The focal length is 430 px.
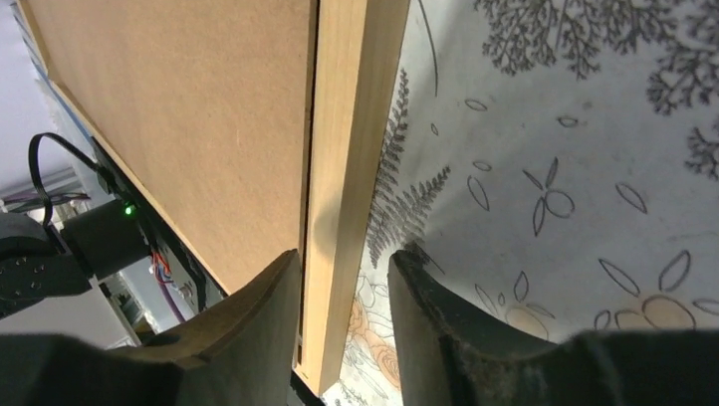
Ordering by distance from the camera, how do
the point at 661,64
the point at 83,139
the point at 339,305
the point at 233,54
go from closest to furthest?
the point at 661,64
the point at 233,54
the point at 339,305
the point at 83,139

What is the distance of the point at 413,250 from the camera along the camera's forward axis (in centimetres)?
14.2

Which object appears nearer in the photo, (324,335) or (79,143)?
(324,335)

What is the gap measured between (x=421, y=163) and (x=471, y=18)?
0.137 feet

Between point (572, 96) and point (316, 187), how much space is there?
0.273ft

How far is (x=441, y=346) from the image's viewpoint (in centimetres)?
6.8

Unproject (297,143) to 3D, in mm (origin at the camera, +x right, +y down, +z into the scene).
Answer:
(-22, -20, 149)

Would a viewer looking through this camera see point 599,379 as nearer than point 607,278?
Yes

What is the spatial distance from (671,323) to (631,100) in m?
0.049

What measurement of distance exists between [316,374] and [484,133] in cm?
16.4

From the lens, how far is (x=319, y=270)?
0.552 feet

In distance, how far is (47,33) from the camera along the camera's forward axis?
0.381m

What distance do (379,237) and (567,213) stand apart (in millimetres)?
69

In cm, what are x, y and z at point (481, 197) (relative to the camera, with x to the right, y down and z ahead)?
(3.2, -0.1, 11.3)

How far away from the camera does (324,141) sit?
0.131 m

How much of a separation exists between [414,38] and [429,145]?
0.028 meters

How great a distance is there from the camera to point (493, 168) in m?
0.106

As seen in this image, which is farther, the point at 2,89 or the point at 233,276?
the point at 2,89

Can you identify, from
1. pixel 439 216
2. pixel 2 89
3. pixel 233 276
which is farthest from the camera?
pixel 2 89

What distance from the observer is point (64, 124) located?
53.3cm

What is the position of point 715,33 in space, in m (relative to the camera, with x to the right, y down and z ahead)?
(0.054, -0.026, 0.067)

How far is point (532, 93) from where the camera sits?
0.298 ft

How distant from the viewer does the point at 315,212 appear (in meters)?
0.152
